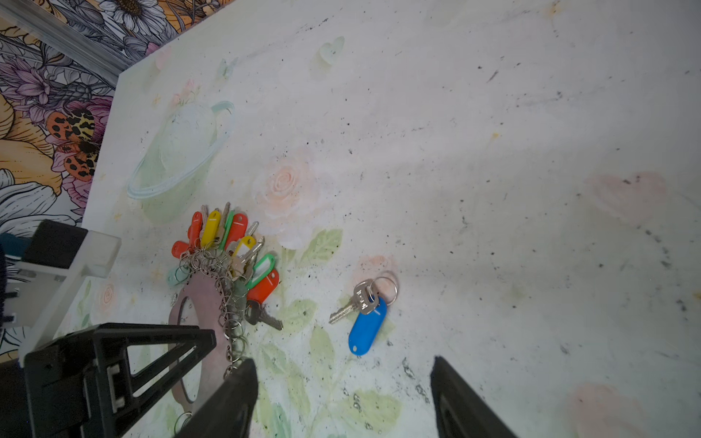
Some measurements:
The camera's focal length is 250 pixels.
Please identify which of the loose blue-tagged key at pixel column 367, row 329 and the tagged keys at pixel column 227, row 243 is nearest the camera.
loose blue-tagged key
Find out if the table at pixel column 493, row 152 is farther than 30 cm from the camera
No.
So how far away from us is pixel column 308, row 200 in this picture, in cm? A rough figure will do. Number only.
26
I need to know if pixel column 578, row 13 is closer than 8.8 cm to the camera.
No.
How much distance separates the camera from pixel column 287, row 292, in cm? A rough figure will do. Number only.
25
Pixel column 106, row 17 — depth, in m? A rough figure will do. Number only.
0.50
